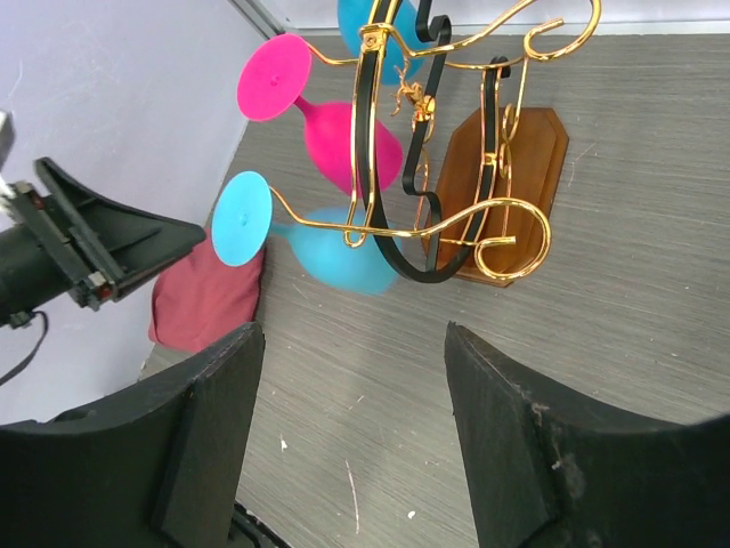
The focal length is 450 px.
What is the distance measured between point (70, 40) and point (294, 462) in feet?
2.07

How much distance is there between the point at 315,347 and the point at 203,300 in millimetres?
210

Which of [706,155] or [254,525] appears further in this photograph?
[254,525]

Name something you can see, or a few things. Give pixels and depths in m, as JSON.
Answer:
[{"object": "gold rack", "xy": [507, 155], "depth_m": 0.503}]

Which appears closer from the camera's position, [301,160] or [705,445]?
[705,445]

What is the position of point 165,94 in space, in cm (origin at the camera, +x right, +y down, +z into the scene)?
(-30.9, -29.6, 71.1)

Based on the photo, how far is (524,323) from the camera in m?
0.48

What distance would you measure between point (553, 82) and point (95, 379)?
0.83 meters

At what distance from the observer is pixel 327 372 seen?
0.58m

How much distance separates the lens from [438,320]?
0.53 meters

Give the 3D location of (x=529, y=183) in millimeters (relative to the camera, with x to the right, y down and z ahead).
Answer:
(191, -107, 498)

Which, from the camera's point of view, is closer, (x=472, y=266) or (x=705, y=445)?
(x=705, y=445)

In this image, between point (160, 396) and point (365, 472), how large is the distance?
1.592 feet

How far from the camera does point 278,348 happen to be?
629 mm

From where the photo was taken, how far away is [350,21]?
438 millimetres

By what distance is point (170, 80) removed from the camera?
712 millimetres

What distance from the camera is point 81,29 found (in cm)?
59.6

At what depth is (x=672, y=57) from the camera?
471 millimetres
